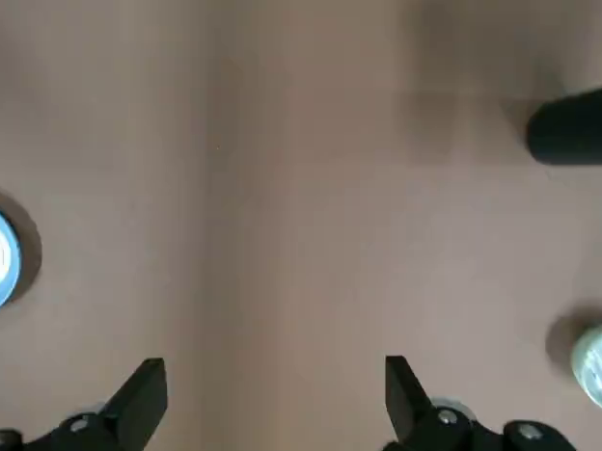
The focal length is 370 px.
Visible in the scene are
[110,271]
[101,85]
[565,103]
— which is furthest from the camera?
[110,271]

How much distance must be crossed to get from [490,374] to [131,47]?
75.9cm

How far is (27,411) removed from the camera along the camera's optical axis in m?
0.613

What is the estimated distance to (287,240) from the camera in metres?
0.580

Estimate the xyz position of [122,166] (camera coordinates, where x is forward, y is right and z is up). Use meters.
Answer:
(0.561, -0.270, 0.090)

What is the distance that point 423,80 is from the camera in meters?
0.551

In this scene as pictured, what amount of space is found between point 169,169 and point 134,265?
16.2cm

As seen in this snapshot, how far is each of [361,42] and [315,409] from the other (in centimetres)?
58.1

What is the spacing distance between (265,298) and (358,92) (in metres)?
0.344

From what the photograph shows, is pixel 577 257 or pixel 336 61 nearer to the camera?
pixel 336 61

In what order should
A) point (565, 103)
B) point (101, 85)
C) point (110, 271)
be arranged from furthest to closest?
point (110, 271) > point (101, 85) > point (565, 103)

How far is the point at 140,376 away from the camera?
0.397 feet

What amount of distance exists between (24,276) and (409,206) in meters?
0.614

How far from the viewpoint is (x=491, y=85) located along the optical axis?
1.818ft

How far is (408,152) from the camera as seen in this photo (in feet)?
1.854

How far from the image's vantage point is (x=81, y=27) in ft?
1.752

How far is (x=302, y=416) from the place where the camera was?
24.40 inches

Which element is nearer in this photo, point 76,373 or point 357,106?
point 357,106

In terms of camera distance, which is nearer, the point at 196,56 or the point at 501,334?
the point at 196,56

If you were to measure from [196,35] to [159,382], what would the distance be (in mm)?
534

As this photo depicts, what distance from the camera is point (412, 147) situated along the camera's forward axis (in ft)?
1.851

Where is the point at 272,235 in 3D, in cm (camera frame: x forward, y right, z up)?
(57.9, -4.4, -1.6)

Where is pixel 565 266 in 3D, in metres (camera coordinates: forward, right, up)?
(0.593, 0.423, -0.066)
